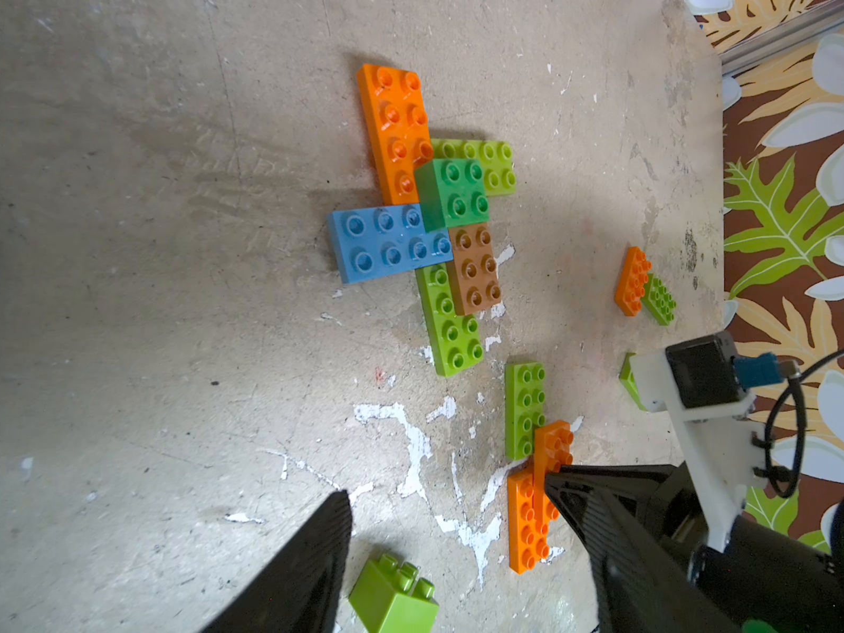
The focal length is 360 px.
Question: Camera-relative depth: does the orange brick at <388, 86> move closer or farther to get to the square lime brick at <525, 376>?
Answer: farther

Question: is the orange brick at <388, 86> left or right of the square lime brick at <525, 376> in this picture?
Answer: left

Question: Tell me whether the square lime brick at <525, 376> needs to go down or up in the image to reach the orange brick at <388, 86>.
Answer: up

